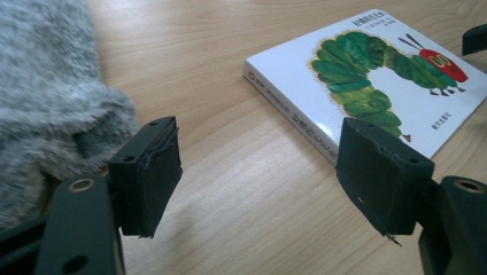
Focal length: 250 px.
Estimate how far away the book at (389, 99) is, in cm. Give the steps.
Physical size ~ 12.8 cm
Edges: (318, 29), (439, 148)
Size in pixels = sqrt((439 - 318)**2 + (148 - 29)**2) = 170 px
Depth = focal length * physical size / size in pixels = 250 * 12.8 / 170 = 18.8 cm
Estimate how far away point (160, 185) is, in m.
0.084
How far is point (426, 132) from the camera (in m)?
0.163
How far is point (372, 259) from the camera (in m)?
0.130
